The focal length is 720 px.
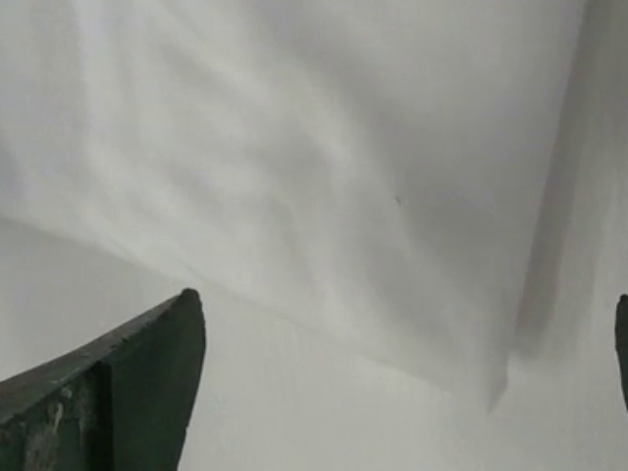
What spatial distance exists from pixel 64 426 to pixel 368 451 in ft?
0.502

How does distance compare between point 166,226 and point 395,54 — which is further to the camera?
point 166,226

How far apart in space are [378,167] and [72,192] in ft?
0.471

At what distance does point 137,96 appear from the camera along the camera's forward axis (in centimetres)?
25.7

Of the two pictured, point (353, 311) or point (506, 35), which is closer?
point (506, 35)

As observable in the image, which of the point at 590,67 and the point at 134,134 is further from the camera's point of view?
the point at 134,134

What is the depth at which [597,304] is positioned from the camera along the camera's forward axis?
0.172 metres

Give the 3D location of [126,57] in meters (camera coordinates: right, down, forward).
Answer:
(-0.063, -0.061, 0.256)

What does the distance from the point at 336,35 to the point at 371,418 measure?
0.117 m

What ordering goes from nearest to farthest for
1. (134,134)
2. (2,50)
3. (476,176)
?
(476,176), (134,134), (2,50)

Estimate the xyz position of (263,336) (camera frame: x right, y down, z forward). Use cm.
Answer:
(-1.6, 3.4, 25.0)

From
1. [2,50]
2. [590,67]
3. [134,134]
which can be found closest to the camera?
[590,67]

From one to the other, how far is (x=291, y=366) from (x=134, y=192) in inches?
3.39

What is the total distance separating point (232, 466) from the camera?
0.914 feet

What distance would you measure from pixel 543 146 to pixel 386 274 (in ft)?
0.206

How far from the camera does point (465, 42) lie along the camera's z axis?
0.176 meters

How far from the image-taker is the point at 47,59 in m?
0.284

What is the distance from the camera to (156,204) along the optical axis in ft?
0.873

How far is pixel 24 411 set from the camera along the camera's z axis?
9.2cm

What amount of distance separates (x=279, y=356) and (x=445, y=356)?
6.5 centimetres

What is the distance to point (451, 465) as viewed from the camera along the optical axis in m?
0.213

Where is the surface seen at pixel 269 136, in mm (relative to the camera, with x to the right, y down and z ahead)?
(-13, -30, 224)

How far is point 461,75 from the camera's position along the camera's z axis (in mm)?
179
